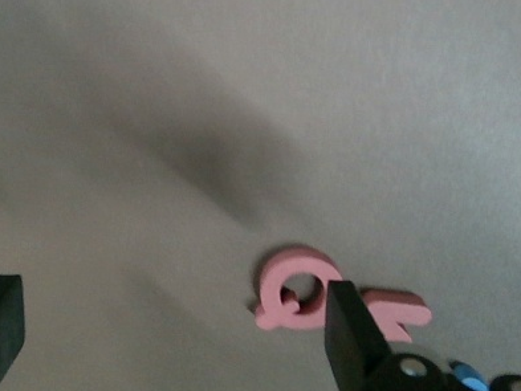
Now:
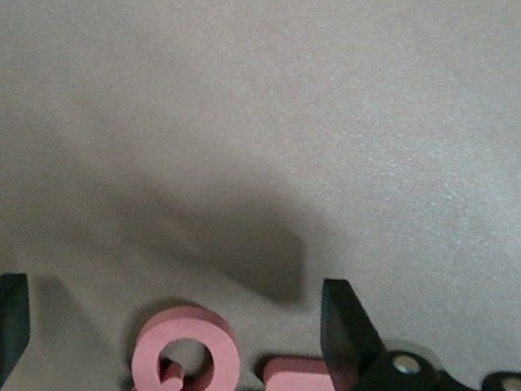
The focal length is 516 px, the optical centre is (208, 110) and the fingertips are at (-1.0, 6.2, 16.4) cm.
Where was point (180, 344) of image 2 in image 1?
[297, 276]
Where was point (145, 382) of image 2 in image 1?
[270, 304]
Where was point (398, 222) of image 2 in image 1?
[480, 191]
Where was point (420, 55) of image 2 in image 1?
[511, 54]
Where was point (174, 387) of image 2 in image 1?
[292, 308]
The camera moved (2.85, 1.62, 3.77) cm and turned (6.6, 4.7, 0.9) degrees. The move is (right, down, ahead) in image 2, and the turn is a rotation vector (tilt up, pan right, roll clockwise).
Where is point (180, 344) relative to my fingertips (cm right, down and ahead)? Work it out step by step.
Match in image 1: (297, 276)
Lens distortion: small
With the camera's turn undone = (297, 276) rotated by (-6.6, -4.7, -0.9) degrees = (260, 341)
Parallax in x = 260 − 180 = 80 px
Pixels from centre = 260 − 208 = 52 px
Depth = (focal length × move right − pixels from centre × move ahead) / parallax = (516 × 2.85 − 52 × 3.77) / 80 = (1470.6 − 196.04) / 80 = 1274.56 / 80 = 15.9 cm
Right of the camera = (x − centre x) × depth / focal length = (180 − 208) × 15.9 / 516 = -0.9 cm
Down from the camera = (y − centre y) × depth / focal length = (344 − 110) × 15.9 / 516 = 7.2 cm
From the fingertips = (right, down, depth) − fingertips = (-0.9, 7.2, 15.9) − (-1.0, 6.2, 16.4) = (0.1, 1.0, -0.5) cm
Would closing now pinch that exact spot? maybe
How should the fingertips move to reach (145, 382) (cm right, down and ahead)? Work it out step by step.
Match in image 1: (270, 304)
Lens distortion: small
With the camera's turn undone = (270, 304) rotated by (-6.6, -4.7, -0.9) degrees = (233, 373)
Parallax in x = 233 − 145 = 88 px
Pixels from centre = 233 − 208 = 25 px
Depth = (focal length × move right − pixels from centre × move ahead) / parallax = (516 × 2.85 − 25 × 3.77) / 88 = (1470.6 − 94.25) / 88 = 1376.35 / 88 = 15.6 cm
Right of the camera = (x − centre x) × depth / focal length = (145 − 208) × 15.6 / 516 = -1.9 cm
Down from the camera = (y − centre y) × depth / focal length = (382 − 110) × 15.6 / 516 = 8.2 cm
From the fingertips = (right, down, depth) − fingertips = (-1.9, 8.2, 15.6) − (-1.0, 6.2, 16.4) = (-0.9, 2.0, -0.8) cm
Would closing now pinch that exact spot? no
